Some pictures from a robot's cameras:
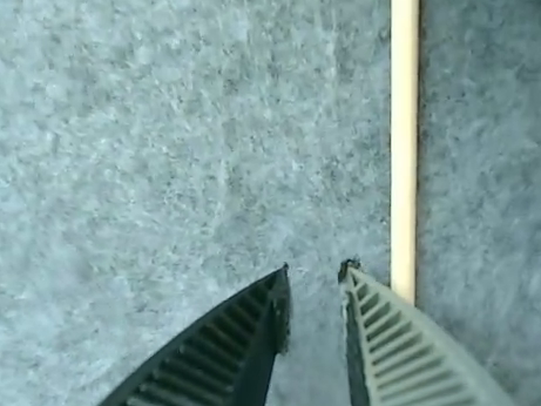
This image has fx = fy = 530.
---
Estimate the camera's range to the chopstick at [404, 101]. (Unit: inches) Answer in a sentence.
In this image, the depth of the chopstick at [404, 101] is roughly 4.6 in.
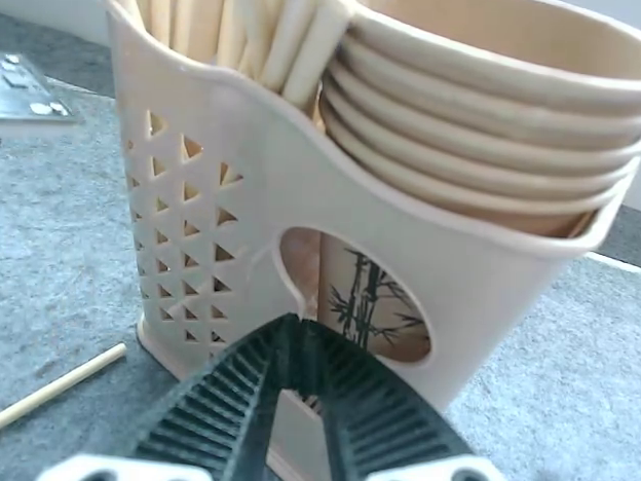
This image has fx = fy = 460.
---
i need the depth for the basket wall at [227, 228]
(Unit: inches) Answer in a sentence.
Judging by eye, the basket wall at [227, 228] is 5.4 in from the camera.
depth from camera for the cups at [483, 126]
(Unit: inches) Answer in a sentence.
The distance from the camera to the cups at [483, 126] is 2.9 in.
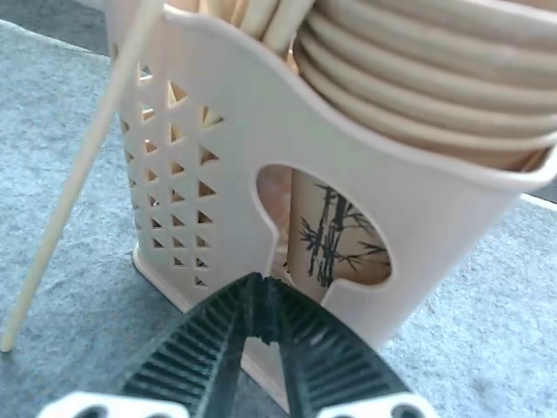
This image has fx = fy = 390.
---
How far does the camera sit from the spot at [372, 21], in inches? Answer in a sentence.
In this image, the depth of the spot at [372, 21] is roughly 2.8 in.
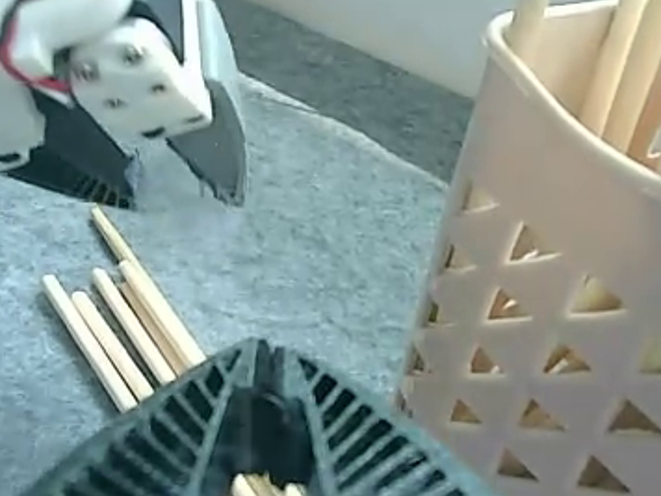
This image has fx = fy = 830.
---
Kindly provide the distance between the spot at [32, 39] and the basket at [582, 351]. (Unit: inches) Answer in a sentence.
The spot at [32, 39] and the basket at [582, 351] sit about 4.5 in from each other.
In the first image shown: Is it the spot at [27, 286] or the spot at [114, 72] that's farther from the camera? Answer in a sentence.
Measured from the camera, the farther of the spot at [27, 286] and the spot at [114, 72] is the spot at [27, 286].
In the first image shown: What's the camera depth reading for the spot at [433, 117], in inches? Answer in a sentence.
The spot at [433, 117] appears at a camera distance of 4.6 in.
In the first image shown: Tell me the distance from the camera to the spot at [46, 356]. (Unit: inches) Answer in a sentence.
Seen from the camera, the spot at [46, 356] lies at a depth of 6.1 in.
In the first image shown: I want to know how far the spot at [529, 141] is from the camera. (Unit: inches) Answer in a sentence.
The range from the camera to the spot at [529, 141] is 4.5 in.
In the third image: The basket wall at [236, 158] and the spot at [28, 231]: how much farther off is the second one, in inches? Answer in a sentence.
The additional distance from the camera to the spot at [28, 231], beyond the basket wall at [236, 158], is 4.2 in.
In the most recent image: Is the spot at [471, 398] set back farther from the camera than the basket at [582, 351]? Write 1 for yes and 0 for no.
1
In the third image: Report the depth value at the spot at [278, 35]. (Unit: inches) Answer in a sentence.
Along the camera's viewing axis, the spot at [278, 35] is 3.4 in out.
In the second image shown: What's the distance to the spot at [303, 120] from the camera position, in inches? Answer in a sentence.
Seen from the camera, the spot at [303, 120] lies at a depth of 3.8 in.
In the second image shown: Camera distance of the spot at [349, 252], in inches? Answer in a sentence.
The distance between the lens and the spot at [349, 252] is 4.5 in.
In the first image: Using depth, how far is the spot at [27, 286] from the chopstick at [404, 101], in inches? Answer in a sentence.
The real-world distance between the spot at [27, 286] and the chopstick at [404, 101] is approximately 4.3 in.
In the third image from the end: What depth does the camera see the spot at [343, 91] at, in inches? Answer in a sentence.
The camera sees the spot at [343, 91] at a depth of 3.5 in.
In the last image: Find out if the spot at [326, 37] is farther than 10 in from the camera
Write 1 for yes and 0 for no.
1
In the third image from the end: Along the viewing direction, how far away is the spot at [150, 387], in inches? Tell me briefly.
The depth of the spot at [150, 387] is 8.4 in.
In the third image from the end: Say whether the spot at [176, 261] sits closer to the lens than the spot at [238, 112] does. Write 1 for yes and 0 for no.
0
